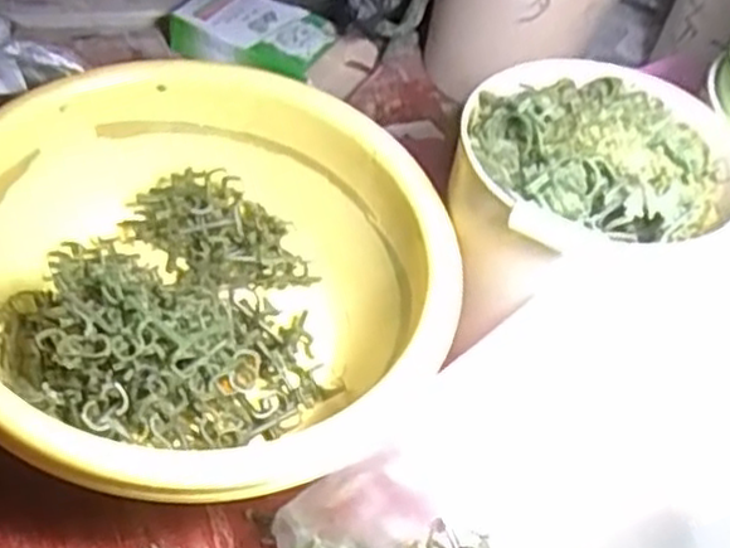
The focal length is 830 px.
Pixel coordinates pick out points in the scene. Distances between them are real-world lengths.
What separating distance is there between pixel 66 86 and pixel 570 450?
289 mm

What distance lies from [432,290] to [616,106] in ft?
0.345

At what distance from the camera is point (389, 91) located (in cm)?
57.6

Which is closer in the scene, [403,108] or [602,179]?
[602,179]

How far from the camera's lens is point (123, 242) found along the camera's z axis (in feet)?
1.421

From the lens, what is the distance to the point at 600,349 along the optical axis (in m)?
0.370

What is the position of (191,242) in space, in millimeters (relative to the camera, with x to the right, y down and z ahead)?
(-91, -16, 430)

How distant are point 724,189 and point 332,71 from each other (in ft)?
0.844

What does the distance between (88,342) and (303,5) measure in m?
0.321

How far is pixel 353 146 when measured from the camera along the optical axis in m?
0.419

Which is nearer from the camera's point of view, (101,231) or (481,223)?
(481,223)

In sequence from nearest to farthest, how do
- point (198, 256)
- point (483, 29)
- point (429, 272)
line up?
point (429, 272) → point (198, 256) → point (483, 29)

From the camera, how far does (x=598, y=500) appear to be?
0.388 m

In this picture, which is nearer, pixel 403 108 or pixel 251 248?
pixel 251 248

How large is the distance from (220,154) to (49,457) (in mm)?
215

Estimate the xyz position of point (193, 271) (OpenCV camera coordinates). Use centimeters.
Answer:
(-8.9, -0.1, 42.6)

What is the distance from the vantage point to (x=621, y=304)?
361 millimetres

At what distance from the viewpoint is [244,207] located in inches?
17.61

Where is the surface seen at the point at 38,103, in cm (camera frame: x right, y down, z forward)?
(-15.7, -8.2, 38.9)

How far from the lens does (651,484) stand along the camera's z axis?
382 millimetres

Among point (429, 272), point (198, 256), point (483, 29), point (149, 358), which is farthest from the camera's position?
point (483, 29)

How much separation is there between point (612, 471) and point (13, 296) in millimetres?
286

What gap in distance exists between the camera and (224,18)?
557 mm
